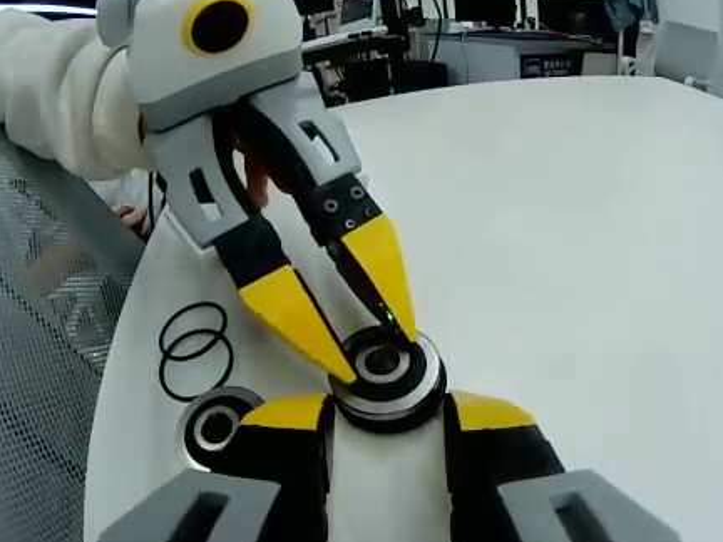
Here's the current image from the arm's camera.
Estimate the distance from the camera to the spot at pixel 163,173. In inches, please.
4.8 in.
Quick sanity check: the spot at pixel 625,335 more than 9 in out from the camera? Reply YES or NO.
NO.
What depth would a depth sensor at the camera report for the spot at pixel 504,126, in inches?
14.2 in.
